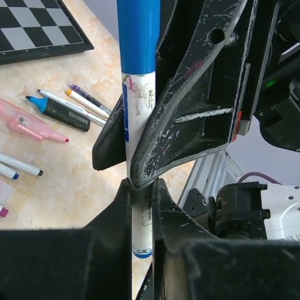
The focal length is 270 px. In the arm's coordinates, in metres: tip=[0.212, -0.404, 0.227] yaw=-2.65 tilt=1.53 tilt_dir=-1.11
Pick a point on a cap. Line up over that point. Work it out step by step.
Cap: at (137, 37)
Where the gripper would land: (13, 263)
Offset right in the picture ~ -0.050 m (measured parallel to the ground, though from here the point appears right of the landing spot)
Offset up in the picture ~ 0.021 m
Picture right, in the arm's axes = (cos(yaw), sin(yaw)) = (cos(-2.65), sin(-2.65)) = (-0.882, -0.472)
Picture up, in the arm's axes = (-sin(yaw), cos(yaw)) = (0.472, -0.882)
Move = offset right * picture right + offset up * picture up = -0.050 * (-0.882, -0.472) + 0.021 * (0.472, -0.882) = (0.054, 0.005) m
Target = tip + move = (0.212, -0.404) + (0.054, 0.005) = (0.266, -0.399) m
Distance to move = sqrt(0.054**2 + 0.005**2) = 0.054 m
Lined up before the move (within 0.02 m)? 0.054 >= 0.02, so no
